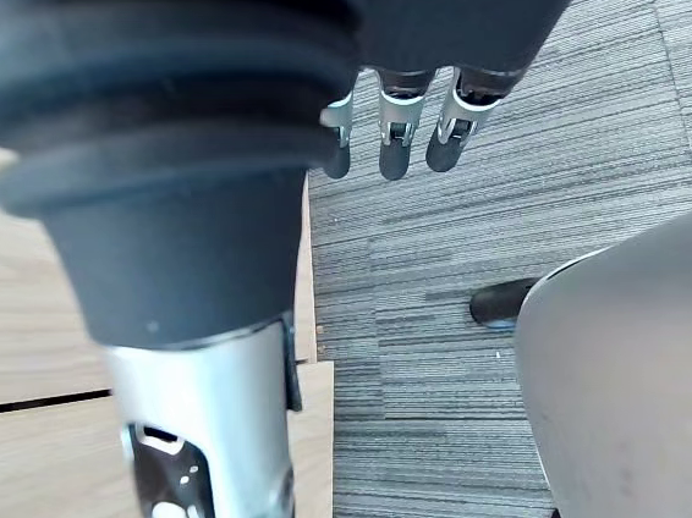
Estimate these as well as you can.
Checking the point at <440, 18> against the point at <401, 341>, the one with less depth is the point at <440, 18>.
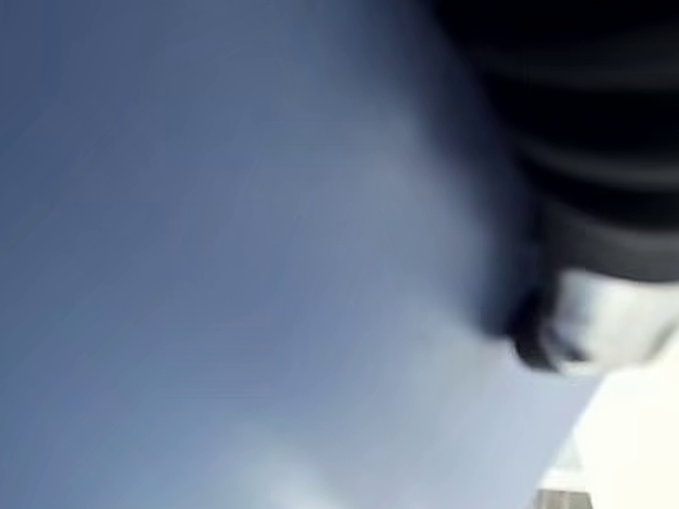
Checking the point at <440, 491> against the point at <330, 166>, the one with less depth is the point at <330, 166>.
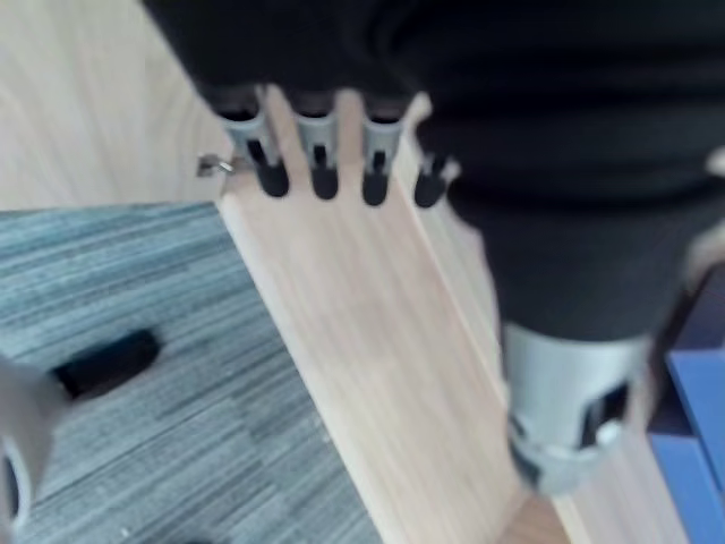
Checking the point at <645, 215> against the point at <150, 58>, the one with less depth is the point at <645, 215>.
